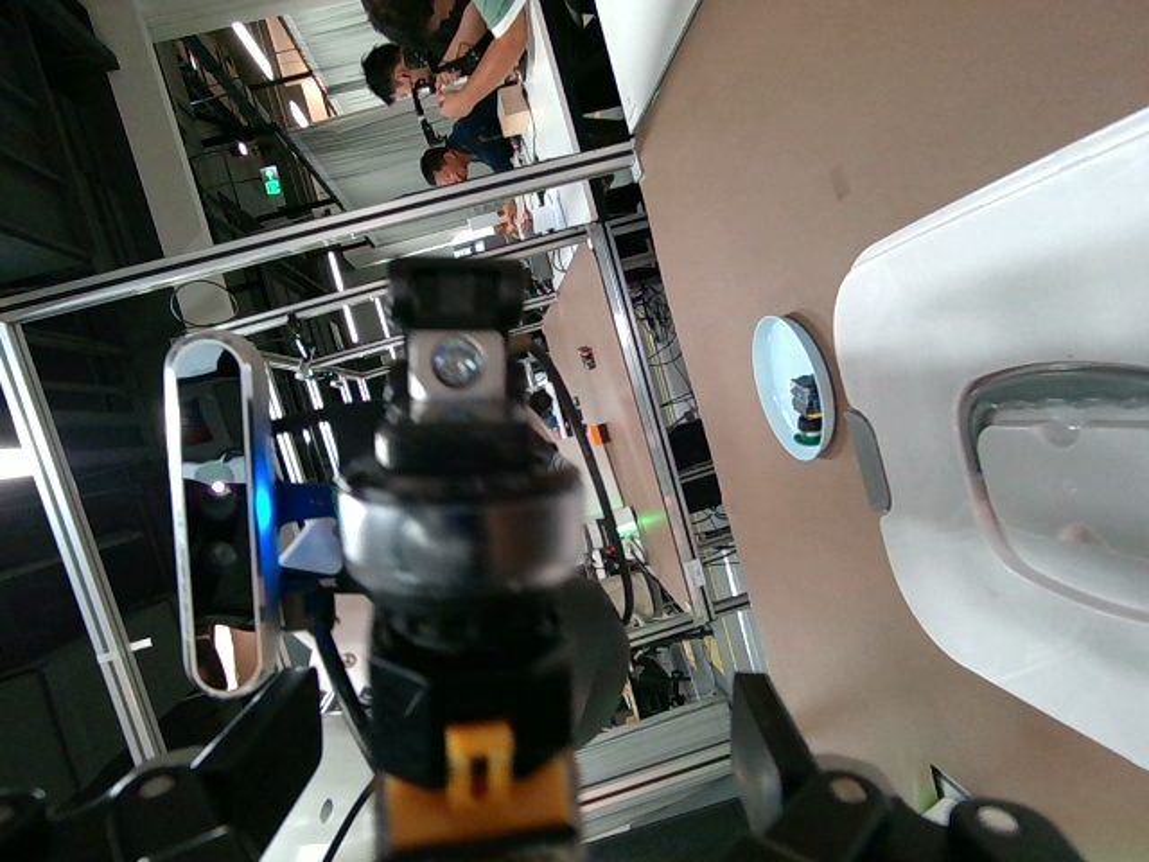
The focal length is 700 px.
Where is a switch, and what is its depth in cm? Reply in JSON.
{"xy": [471, 721], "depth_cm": 20.8}
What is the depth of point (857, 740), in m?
1.03
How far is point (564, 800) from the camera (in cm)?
21.7
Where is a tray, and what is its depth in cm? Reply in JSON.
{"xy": [1006, 324], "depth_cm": 27.2}
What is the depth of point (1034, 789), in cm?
62.2
